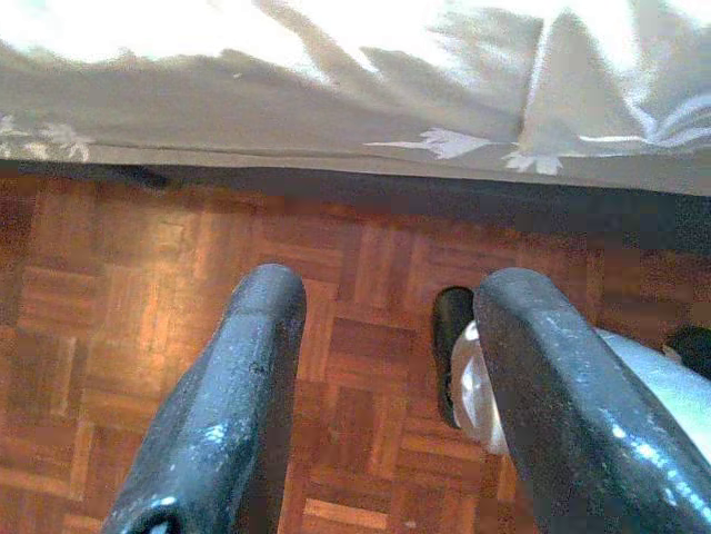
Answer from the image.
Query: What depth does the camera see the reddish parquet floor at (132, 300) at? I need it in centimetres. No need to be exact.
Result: 72 centimetres
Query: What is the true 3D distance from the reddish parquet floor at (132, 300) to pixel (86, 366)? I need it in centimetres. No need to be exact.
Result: 14 centimetres
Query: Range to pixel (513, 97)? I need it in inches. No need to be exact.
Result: 10 inches
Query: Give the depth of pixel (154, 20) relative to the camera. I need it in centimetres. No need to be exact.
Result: 25 centimetres
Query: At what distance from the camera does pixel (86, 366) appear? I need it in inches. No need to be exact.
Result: 29 inches
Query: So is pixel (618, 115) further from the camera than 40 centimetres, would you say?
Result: No
